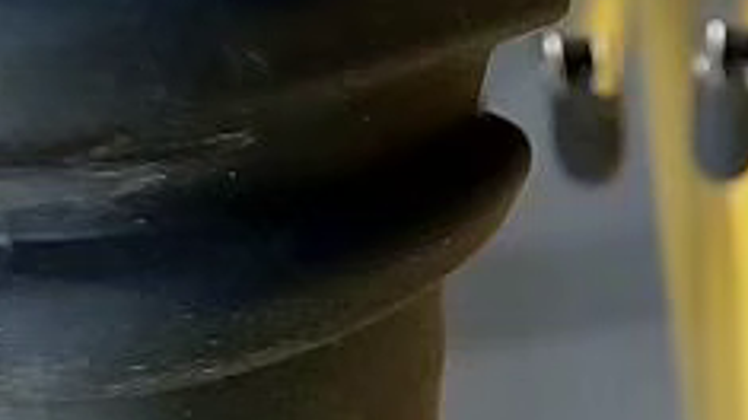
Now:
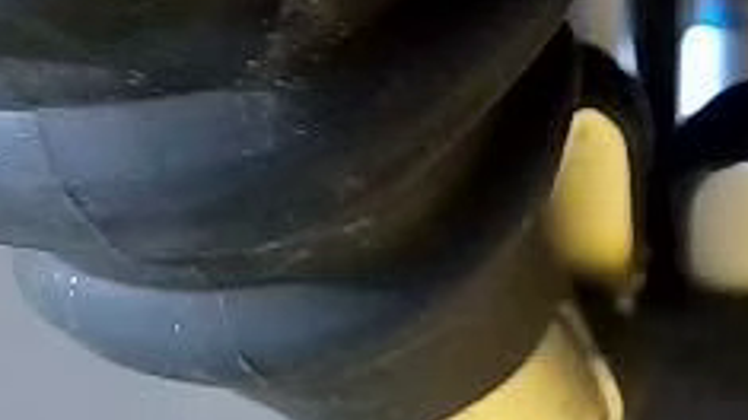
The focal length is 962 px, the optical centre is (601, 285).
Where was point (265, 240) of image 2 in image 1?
on the gripper
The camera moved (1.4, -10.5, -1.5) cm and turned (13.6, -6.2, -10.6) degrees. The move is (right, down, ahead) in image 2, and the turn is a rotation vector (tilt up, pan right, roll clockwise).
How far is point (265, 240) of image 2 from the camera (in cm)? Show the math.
Match in image 1: it moves with the camera, so can't triangulate
Depth ~ 6.3 cm
